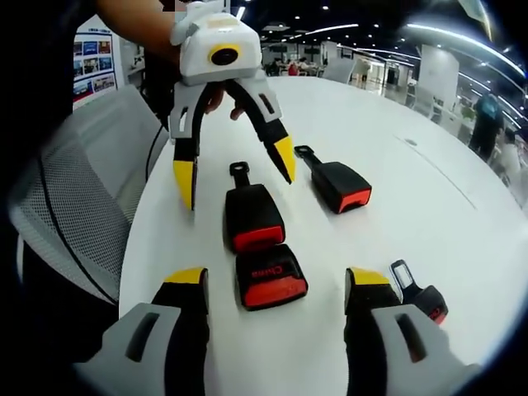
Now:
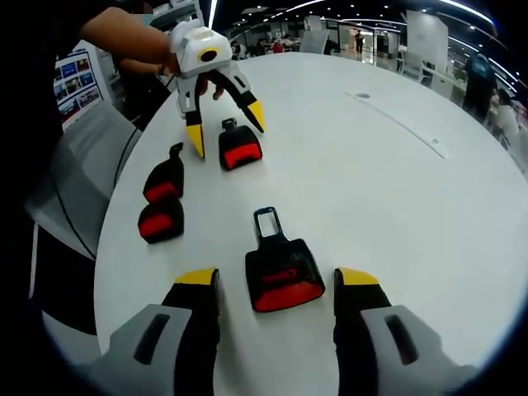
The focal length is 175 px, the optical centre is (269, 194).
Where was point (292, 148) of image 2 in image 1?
[381, 198]
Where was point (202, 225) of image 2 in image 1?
[324, 283]
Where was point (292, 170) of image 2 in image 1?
[389, 223]
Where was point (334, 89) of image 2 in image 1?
[382, 132]
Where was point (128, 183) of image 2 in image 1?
[166, 200]
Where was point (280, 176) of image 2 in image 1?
[382, 228]
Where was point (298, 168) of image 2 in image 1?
[393, 222]
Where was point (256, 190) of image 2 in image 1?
[368, 243]
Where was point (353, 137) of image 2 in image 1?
[418, 192]
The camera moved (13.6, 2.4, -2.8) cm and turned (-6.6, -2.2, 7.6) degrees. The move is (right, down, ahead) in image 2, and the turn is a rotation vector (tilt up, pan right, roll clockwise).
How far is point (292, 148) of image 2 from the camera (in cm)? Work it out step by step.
Match in image 1: (381, 198)
Lens distortion: too large to triangulate
Depth ~ 23.7 cm
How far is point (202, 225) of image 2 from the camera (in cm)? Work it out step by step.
Match in image 1: (324, 283)
Lens distortion: too large to triangulate
Depth ~ 17.4 cm
